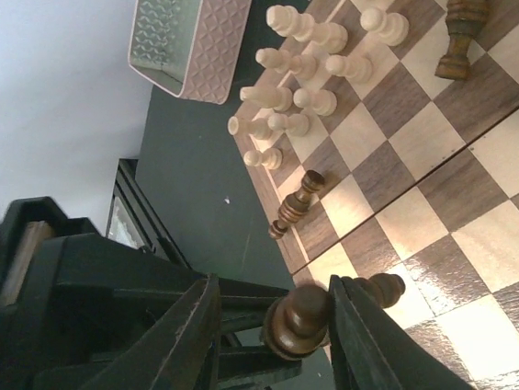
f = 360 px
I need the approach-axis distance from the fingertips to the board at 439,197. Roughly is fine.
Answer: Approximately 3 inches.
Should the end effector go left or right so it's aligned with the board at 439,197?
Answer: Right.
